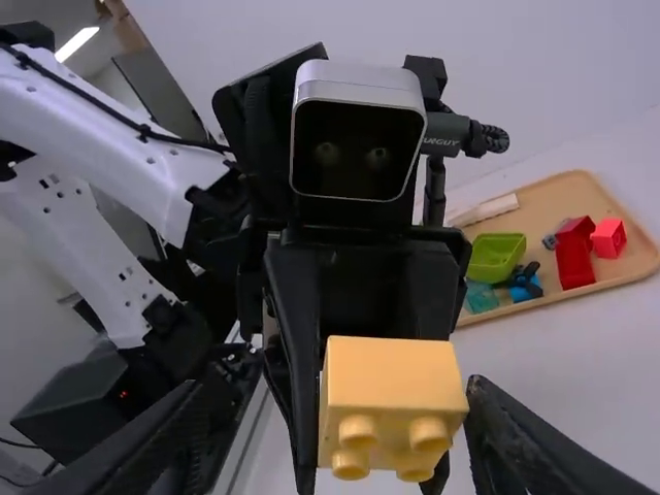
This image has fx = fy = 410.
If the small yellow block at (393,411) were picked up and set down at the pink-red block at (608,237), it would have traveled across the image to the right.
Sliding the pink-red block at (608,237) over to the small yellow block at (393,411) would move it in the image in this vertical direction: down.
Pushing the small yellow block at (393,411) to the pink-red block at (608,237) moves it, in depth from the camera, farther
